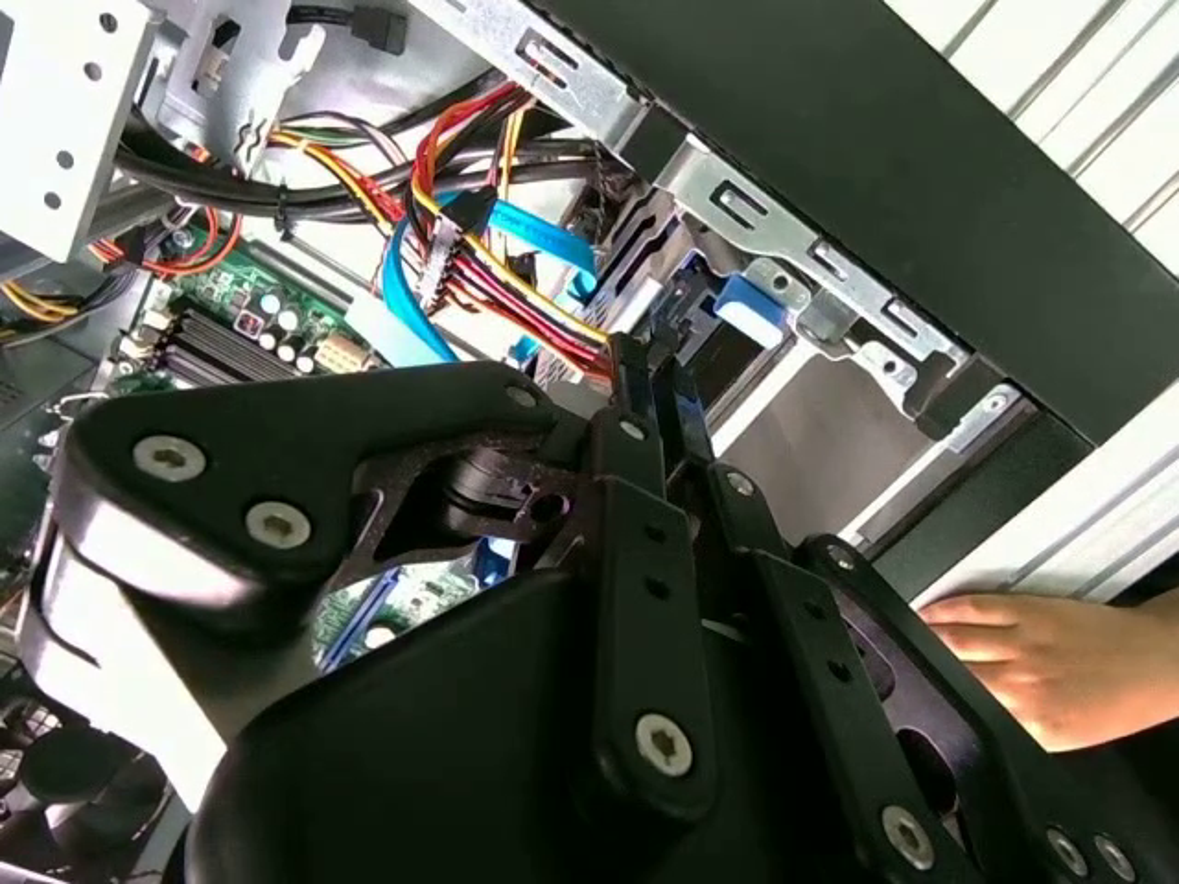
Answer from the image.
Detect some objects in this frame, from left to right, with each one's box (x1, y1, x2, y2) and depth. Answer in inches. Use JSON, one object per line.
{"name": "green motherboard", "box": [114, 245, 385, 387], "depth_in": 12.4}
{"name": "black cable bundle", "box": [116, 70, 601, 225], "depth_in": 8.5}

